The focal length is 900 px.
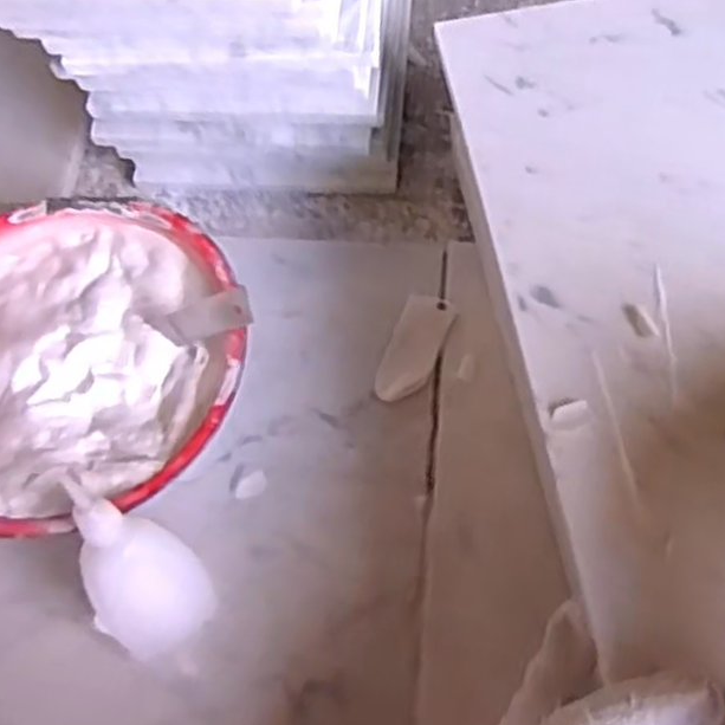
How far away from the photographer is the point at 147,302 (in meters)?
0.452

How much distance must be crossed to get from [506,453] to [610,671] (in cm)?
13.1

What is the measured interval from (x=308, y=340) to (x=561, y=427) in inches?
6.37

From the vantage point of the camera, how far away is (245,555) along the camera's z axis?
433 mm

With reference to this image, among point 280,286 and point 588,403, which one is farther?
point 280,286

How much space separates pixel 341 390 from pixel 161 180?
0.567 feet

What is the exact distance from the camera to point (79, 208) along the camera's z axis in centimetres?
46.3

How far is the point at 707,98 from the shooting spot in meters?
0.407

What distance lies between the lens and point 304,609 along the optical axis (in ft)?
1.384

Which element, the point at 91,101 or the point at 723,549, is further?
the point at 91,101

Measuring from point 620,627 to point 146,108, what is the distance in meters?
0.340

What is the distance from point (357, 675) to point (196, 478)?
0.119 meters

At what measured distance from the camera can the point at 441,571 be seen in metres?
0.421

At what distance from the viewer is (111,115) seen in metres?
0.480

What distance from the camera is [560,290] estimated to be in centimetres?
37.6

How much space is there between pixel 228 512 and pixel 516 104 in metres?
0.236

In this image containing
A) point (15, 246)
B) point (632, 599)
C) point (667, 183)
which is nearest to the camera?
point (632, 599)

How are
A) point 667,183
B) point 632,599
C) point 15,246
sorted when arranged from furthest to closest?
point 15,246
point 667,183
point 632,599

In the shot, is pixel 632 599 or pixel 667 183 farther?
pixel 667 183

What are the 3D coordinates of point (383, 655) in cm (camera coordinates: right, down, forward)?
(1.0, 12.8, 41.1)

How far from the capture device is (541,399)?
1.178 ft

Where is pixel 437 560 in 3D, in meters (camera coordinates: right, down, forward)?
(0.035, 0.089, 0.424)

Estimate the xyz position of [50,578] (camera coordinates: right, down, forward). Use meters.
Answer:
(-0.145, 0.099, 0.443)
